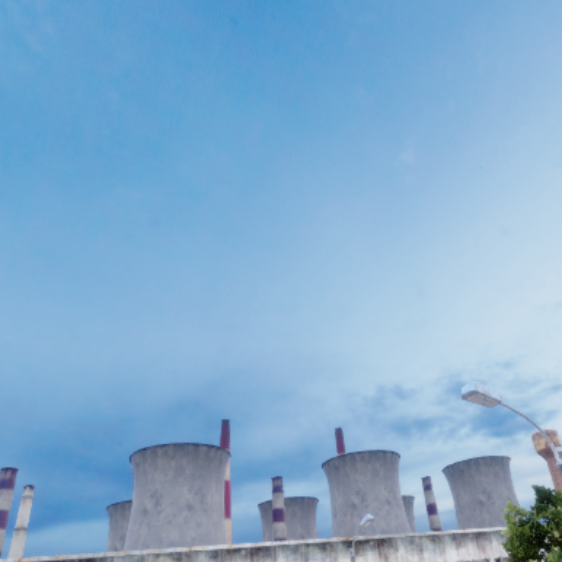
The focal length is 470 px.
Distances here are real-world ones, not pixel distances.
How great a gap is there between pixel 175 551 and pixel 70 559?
5.01 m

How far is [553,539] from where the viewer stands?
14.0 metres

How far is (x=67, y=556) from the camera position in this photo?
917 inches

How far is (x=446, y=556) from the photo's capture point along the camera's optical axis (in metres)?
30.3

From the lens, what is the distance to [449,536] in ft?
103

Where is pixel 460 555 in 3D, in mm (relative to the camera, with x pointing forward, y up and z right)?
(30724, -20467, 13384)

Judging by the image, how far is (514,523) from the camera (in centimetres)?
1540

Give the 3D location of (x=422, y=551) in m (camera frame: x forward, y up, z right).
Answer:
(29.96, -19.39, 10.19)

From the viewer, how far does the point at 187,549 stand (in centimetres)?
2509

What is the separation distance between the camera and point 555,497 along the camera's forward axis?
15.2 m

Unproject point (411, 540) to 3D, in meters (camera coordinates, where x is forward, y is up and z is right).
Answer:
(30.11, -18.64, 9.35)

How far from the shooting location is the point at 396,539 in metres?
29.8

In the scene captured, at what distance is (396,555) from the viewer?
2913cm
